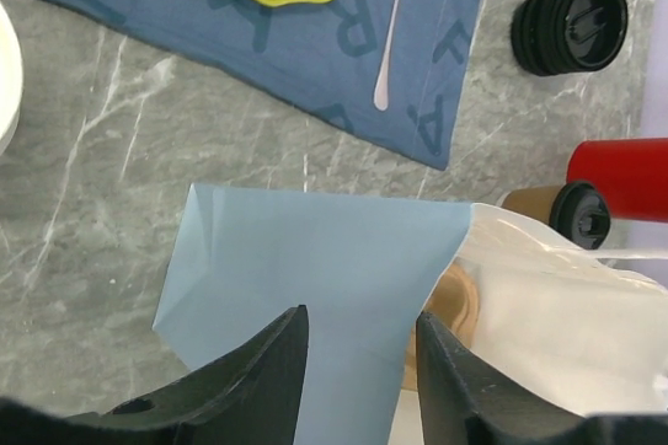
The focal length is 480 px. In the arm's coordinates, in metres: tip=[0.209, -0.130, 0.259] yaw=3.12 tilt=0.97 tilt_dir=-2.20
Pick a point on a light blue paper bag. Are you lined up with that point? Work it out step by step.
Light blue paper bag: pixel (363, 259)
Spot straight below the gripper: (150, 247)
Gap right in the picture ~ 0.022 m
Gap up in the picture ~ 0.014 m, after correcting for the viewing angle (in raw pixels, the point is below the landing spot)
Picture right, in the arm's axes = (cos(yaw), sin(yaw)) = (cos(3.12), sin(3.12)) = (-1.000, 0.022)
Picture up, in the arm's axes = (-sin(yaw), cos(yaw)) = (-0.022, -1.000)
Move = gap right * picture right + gap up * picture up = 0.022 * (-1.000, 0.022) + 0.014 * (-0.022, -1.000) = (-0.022, -0.014) m
Target = tip + move = (0.209, -0.130) + (-0.022, -0.014) = (0.187, -0.144) m
Length of the move = sqrt((-0.022)**2 + (-0.014)**2) = 0.026 m
Lined up (within 0.02 m)? 0.026 >= 0.02, so no
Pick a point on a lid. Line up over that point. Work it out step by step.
Lid: pixel (580, 219)
Spot straight below the gripper: (150, 247)
Gap right in the picture ~ 0.383 m
Gap up in the picture ~ 0.015 m
Picture right, in the arm's axes = (cos(yaw), sin(yaw)) = (cos(3.12), sin(3.12)) = (-1.000, 0.022)
Picture up, in the arm's axes = (-sin(yaw), cos(yaw)) = (-0.022, -1.000)
Move = gap right * picture right + gap up * picture up = 0.383 * (-1.000, 0.022) + 0.015 * (-0.022, -1.000) = (-0.383, -0.007) m
Target = tip + move = (0.209, -0.130) + (-0.383, -0.007) = (-0.174, -0.137) m
Length of the move = sqrt((-0.383)**2 + (-0.007)**2) = 0.383 m
Lined up already (within 0.02 m)? 0.383 >= 0.02, so no
